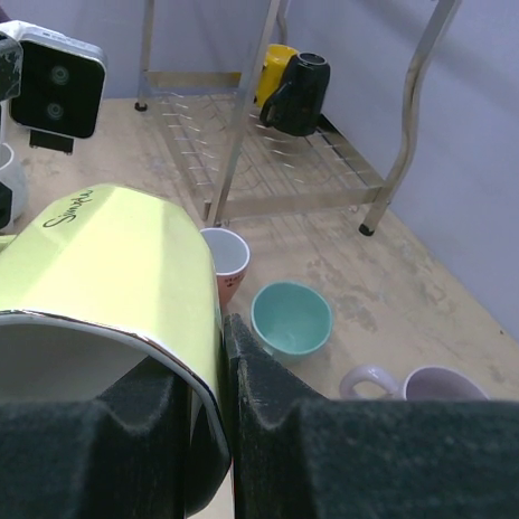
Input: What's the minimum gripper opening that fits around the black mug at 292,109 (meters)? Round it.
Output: 0.08
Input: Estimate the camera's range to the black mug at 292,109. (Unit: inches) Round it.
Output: 27
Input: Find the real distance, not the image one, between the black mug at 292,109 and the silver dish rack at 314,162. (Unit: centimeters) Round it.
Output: 12
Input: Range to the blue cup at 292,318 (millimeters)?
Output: 498
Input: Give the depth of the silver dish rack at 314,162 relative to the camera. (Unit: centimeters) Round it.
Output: 77
